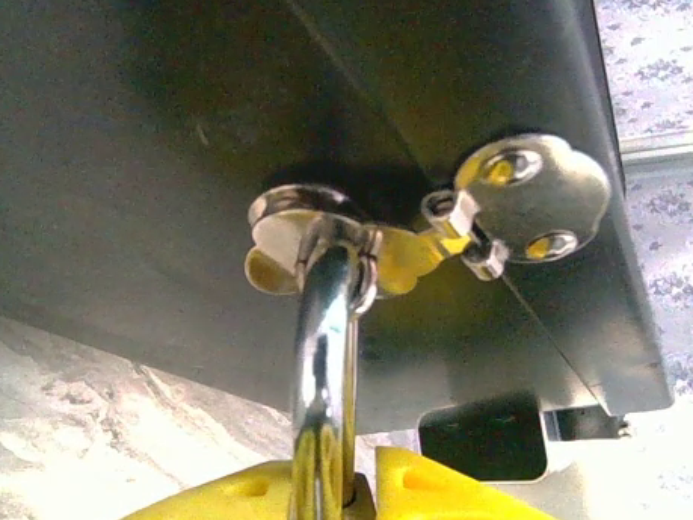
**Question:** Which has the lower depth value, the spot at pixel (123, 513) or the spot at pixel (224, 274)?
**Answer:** the spot at pixel (224, 274)

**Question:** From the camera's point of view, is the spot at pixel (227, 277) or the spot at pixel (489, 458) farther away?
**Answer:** the spot at pixel (489, 458)

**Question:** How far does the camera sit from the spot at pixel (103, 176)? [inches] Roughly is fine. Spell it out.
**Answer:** three inches

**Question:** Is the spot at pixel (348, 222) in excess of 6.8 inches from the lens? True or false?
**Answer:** false

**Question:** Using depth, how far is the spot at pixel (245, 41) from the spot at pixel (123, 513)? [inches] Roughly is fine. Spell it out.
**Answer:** five inches

